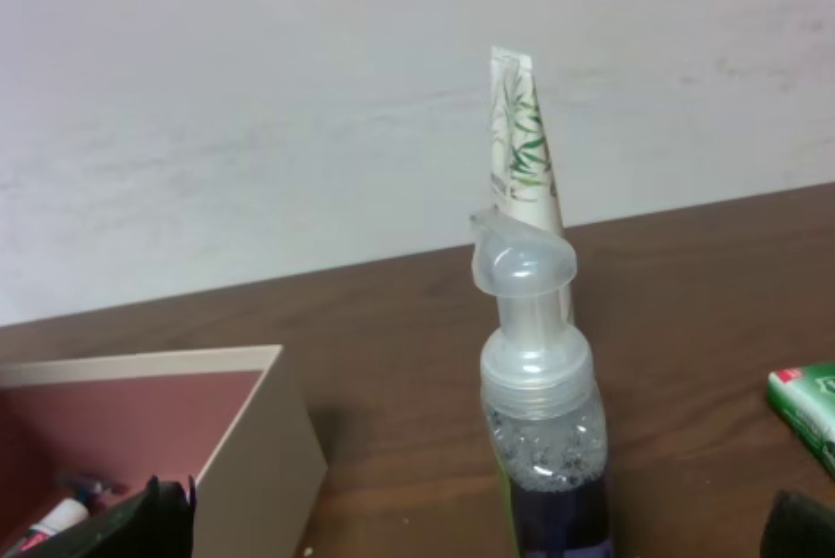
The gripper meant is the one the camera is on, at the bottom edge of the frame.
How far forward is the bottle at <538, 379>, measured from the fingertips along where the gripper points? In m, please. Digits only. 0.095
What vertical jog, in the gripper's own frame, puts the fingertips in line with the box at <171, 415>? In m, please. 0.129 down
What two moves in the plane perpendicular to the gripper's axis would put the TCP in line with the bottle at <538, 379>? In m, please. 0.020 right and 0.027 down
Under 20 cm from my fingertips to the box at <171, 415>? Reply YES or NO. NO
